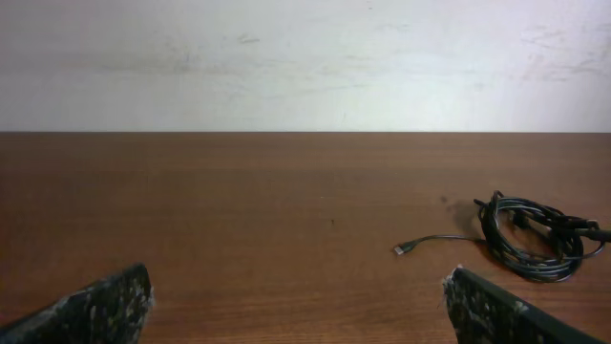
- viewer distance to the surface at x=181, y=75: 55.7 centimeters
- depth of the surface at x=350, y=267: 32.3 centimeters
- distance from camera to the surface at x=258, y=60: 55.5 centimeters
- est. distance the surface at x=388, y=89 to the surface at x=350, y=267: 39.6 centimeters
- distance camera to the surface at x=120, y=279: 7.9 centimeters
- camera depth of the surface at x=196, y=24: 51.8 centimeters
